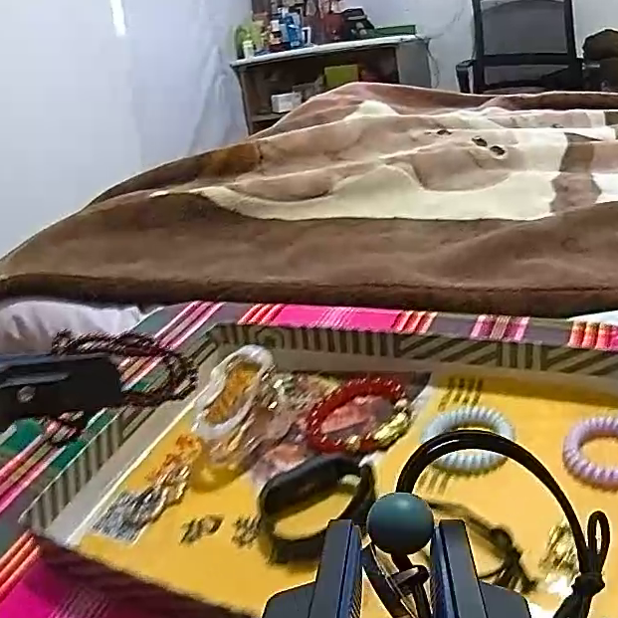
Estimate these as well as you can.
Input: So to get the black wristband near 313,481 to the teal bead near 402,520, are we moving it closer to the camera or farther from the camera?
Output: closer
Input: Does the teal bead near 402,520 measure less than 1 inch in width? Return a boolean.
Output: true
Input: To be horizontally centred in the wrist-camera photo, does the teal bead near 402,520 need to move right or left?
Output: left
